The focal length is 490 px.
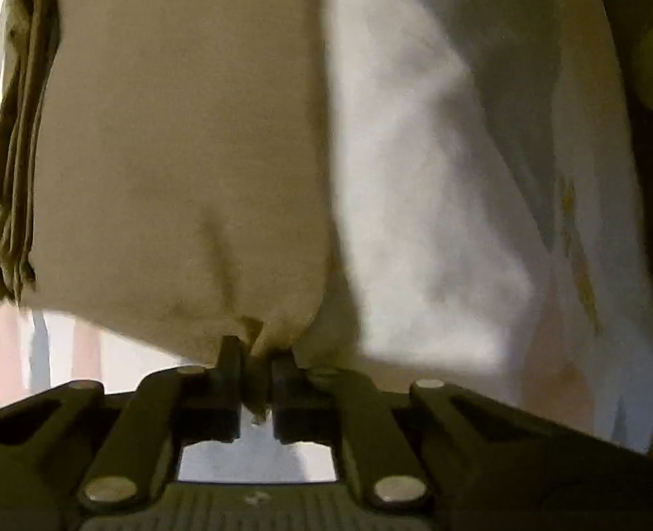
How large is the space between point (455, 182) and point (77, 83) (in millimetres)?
287

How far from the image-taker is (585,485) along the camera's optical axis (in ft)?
0.20

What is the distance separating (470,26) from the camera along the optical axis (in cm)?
13.2

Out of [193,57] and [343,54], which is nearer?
[343,54]

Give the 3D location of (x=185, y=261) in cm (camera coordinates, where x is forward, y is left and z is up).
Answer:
(19.6, 5.7, 0.1)

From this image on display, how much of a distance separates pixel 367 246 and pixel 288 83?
2.56 inches

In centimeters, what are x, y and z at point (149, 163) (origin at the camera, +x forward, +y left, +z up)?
(22.1, 8.3, 4.8)

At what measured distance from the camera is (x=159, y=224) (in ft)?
0.69

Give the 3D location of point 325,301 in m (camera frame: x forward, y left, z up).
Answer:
(0.154, 0.000, -0.011)

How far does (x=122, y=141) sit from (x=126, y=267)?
0.07 m

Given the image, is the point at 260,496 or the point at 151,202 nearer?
the point at 260,496

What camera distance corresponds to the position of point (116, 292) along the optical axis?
0.23 meters

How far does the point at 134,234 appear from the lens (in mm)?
226

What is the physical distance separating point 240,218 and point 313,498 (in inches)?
4.97

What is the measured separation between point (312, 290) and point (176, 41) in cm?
14.5

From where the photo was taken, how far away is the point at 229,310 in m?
0.18

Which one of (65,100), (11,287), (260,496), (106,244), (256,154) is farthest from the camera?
(11,287)

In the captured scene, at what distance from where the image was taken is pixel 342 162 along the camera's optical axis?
0.15m

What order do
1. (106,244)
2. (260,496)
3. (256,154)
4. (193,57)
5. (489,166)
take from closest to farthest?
(260,496), (489,166), (256,154), (193,57), (106,244)

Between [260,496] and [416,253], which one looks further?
[416,253]

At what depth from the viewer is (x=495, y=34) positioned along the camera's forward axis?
133mm

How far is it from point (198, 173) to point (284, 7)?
75 millimetres

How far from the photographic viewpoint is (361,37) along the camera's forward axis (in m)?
0.14
